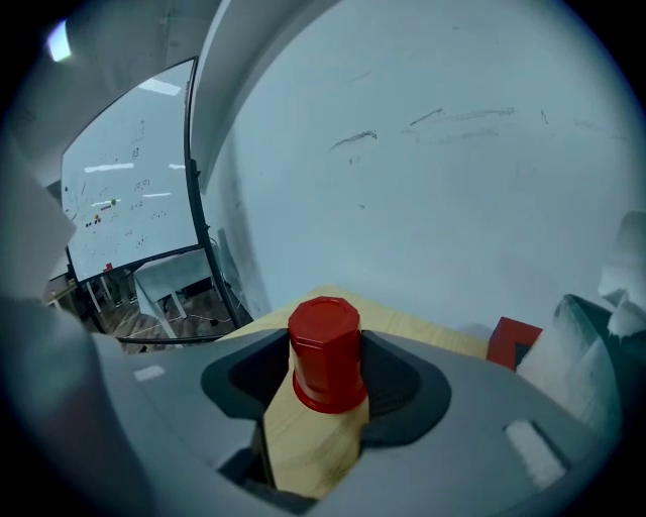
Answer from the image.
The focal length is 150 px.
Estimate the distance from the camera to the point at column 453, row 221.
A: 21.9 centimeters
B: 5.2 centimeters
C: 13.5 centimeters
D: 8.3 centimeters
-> C
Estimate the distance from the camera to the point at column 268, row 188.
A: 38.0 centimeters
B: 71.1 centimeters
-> A
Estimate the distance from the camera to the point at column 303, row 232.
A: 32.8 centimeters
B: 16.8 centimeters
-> A
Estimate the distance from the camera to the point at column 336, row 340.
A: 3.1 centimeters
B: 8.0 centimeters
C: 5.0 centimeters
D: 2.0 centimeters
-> B
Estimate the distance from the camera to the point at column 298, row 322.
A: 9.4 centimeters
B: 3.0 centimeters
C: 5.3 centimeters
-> A
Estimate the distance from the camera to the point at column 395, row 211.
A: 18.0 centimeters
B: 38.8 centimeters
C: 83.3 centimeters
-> A
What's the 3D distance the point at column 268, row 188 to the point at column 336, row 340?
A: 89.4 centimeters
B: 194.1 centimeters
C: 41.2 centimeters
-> C
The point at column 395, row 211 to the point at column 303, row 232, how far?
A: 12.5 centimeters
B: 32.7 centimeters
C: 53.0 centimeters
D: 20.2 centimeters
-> D
